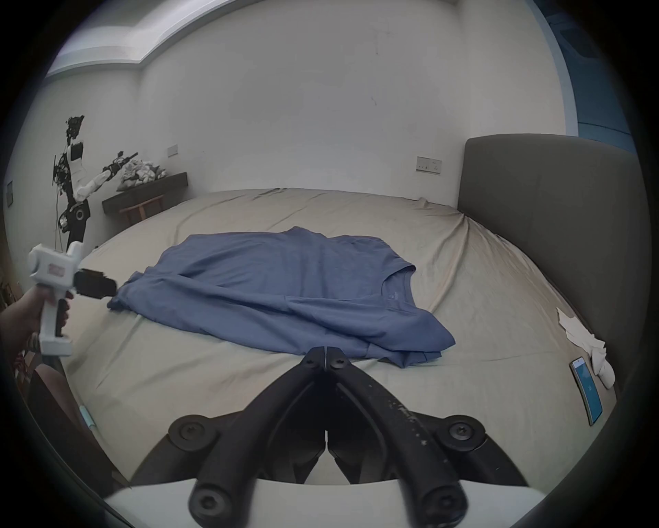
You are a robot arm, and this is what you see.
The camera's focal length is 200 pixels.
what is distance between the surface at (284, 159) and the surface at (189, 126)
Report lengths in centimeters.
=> 101.8 cm
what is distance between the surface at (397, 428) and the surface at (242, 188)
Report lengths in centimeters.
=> 163.6 cm
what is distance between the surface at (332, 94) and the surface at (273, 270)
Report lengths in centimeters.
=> 123.3 cm
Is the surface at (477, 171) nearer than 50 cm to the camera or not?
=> no
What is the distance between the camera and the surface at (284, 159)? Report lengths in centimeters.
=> 121.5 cm
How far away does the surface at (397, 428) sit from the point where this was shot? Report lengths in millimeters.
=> 44 mm
